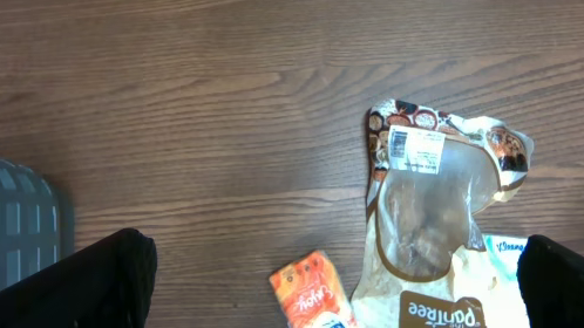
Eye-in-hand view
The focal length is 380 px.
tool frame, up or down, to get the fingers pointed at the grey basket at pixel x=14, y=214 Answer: Move the gripper down.
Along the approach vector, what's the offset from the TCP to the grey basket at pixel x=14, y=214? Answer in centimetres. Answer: 13.3cm forward.
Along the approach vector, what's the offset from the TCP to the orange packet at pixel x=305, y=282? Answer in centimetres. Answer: 15.7cm forward.
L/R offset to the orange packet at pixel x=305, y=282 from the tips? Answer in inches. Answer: Looks like 0.9in to the left.
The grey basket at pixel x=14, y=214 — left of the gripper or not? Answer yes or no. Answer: Yes.
